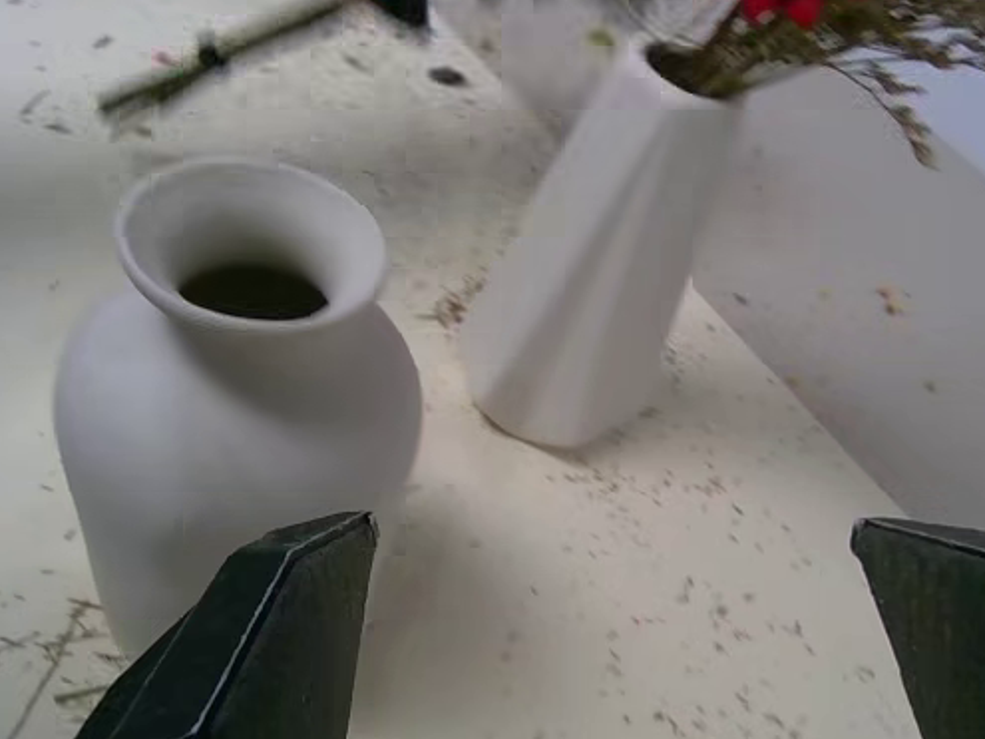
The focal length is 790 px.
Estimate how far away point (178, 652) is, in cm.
6.4
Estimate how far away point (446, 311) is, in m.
0.34
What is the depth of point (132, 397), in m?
0.14
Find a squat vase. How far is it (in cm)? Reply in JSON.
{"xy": [237, 411], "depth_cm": 13.9}
